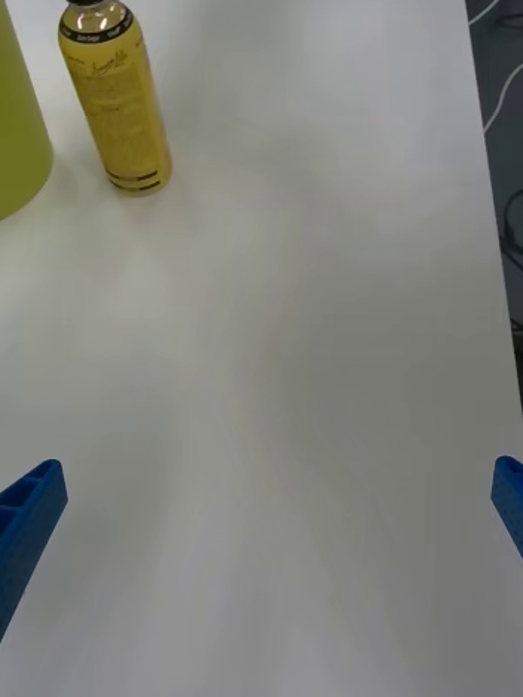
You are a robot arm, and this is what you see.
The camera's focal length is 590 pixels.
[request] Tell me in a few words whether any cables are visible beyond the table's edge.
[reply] Yes, at the right.
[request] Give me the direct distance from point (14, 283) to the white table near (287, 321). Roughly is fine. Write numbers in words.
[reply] Twenty-four centimetres
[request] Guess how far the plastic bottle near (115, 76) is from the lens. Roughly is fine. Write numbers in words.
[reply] Forty-three centimetres
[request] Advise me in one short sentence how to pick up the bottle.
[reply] Grip it gently around the middle of its body and lift it straight up, keeping it upright.
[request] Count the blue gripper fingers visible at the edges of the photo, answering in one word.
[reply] Two
